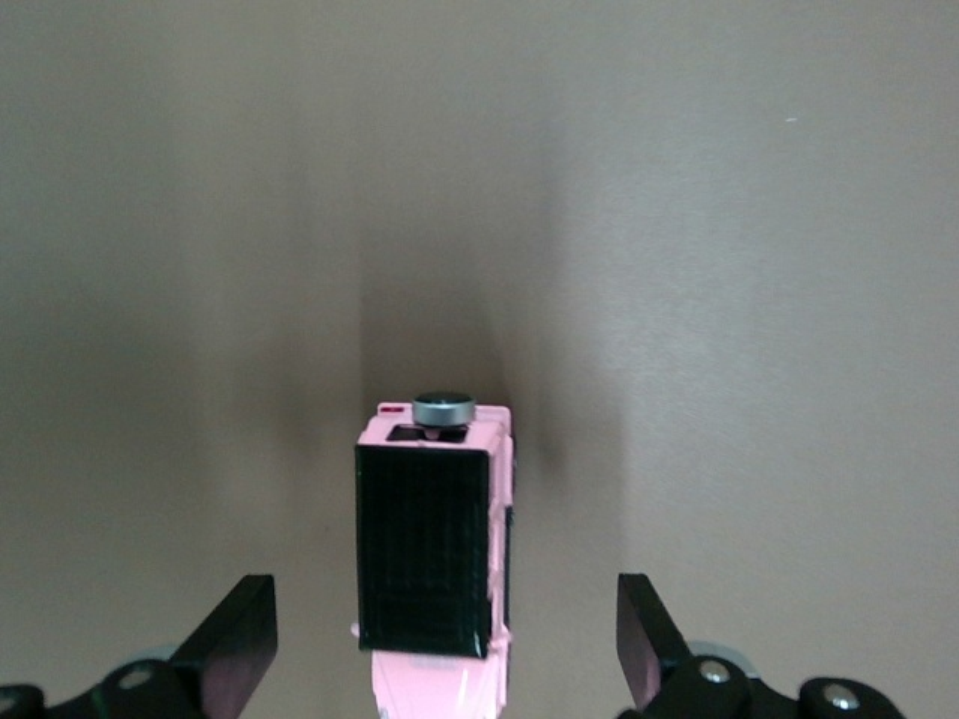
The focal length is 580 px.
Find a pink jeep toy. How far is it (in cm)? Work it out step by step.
Location: (435, 456)
Edge pixels: (358, 555), (507, 555)
Size in pixels = 507 − 358 = 149 px
Real size ≈ 4.4 cm
Depth = focal length × real size / size in pixels = 580 × 4.4 / 149 = 17.1 cm
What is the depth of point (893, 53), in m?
0.187
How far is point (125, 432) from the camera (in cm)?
23.5
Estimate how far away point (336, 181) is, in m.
0.212
